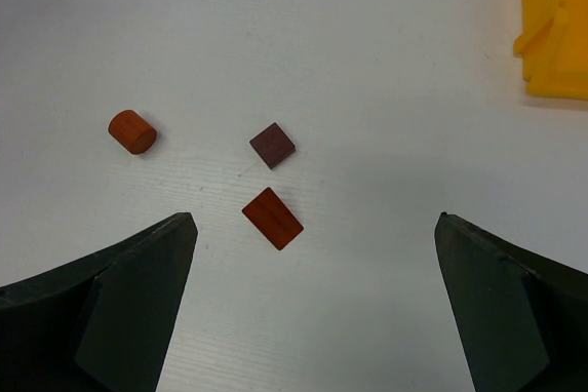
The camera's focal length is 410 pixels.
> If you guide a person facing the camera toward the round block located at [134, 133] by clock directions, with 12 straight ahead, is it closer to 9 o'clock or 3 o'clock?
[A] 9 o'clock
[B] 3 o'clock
B
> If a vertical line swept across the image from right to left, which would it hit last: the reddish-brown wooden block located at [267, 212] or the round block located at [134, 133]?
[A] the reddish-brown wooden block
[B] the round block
B
